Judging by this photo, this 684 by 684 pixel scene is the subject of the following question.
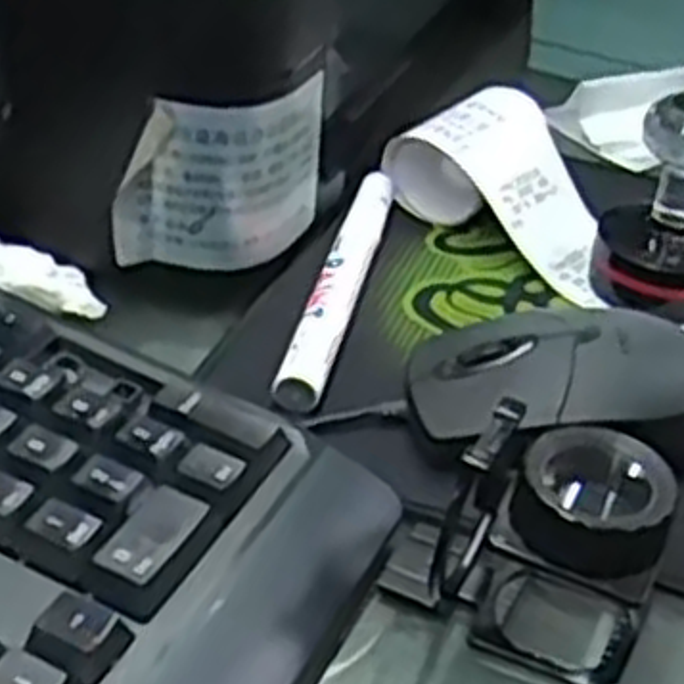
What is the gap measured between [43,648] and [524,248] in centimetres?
26.1

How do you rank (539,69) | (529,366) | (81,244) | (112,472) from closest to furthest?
(112,472) → (529,366) → (81,244) → (539,69)

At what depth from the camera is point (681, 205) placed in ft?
1.566

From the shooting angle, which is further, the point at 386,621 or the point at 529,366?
the point at 529,366

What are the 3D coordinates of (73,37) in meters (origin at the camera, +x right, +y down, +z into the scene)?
(-0.084, -0.095, 0.410)

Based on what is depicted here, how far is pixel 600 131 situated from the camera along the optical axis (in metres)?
0.582

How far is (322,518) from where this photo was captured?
35.5 cm

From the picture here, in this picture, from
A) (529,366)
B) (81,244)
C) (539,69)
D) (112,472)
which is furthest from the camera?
(539,69)

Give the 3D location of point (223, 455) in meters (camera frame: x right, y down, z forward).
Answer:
(-0.031, 0.030, 0.346)

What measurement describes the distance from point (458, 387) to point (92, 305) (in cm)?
13.1

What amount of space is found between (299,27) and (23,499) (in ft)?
0.614

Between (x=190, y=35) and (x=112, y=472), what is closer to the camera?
(x=112, y=472)

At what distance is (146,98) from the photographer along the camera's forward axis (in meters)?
0.414

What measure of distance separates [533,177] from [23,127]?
0.194 m

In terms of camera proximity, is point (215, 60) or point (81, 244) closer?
point (215, 60)

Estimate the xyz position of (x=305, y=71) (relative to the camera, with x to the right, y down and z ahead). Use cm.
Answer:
(-1.2, -9.2, 44.2)

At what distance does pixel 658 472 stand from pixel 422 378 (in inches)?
3.88

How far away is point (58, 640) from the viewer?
0.291 m

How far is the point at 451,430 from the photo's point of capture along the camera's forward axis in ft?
1.261

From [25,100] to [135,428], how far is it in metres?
0.138

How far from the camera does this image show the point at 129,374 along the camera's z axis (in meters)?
0.380

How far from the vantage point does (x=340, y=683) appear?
1.072ft

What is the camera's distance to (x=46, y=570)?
313 millimetres
